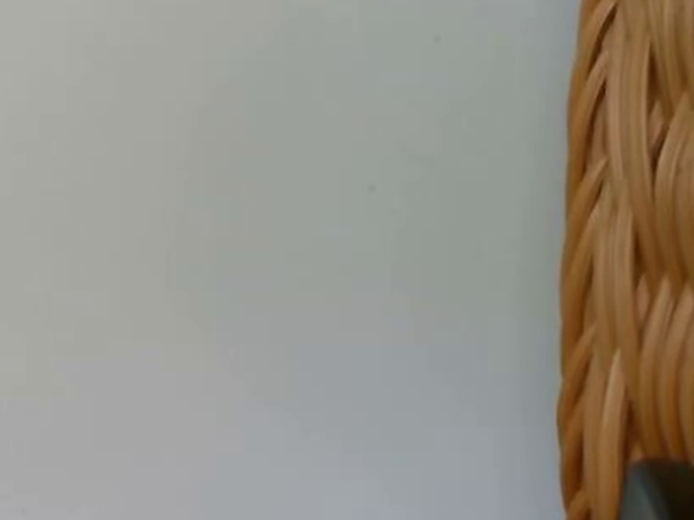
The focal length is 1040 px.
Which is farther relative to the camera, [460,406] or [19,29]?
[460,406]

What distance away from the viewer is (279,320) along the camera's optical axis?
11.31 inches

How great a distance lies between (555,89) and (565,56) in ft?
0.035

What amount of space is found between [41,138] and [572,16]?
0.549 ft

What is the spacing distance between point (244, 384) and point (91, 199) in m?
0.064

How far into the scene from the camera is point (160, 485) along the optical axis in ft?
0.897

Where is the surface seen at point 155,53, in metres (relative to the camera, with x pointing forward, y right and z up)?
(0.274, -0.050, 0.054)

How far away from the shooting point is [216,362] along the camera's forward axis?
0.280 meters

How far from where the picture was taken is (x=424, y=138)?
0.306m

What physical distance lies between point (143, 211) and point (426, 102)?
9.0 centimetres

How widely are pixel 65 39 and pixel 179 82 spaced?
3.0 centimetres

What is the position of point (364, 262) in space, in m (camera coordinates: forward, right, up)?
(0.298, 0.005, -0.001)

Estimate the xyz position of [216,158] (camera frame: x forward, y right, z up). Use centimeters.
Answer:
(28.0, -3.5, 2.7)

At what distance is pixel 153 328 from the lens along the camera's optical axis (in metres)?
0.273

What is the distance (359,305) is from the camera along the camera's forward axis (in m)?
0.297

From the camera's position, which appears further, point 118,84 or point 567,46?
point 567,46

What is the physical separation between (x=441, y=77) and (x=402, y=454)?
11.1 cm

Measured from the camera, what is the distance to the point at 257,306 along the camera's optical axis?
0.285 meters

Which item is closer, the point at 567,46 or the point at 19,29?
the point at 19,29

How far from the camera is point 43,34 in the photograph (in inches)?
10.31

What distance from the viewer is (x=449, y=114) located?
1.017 feet
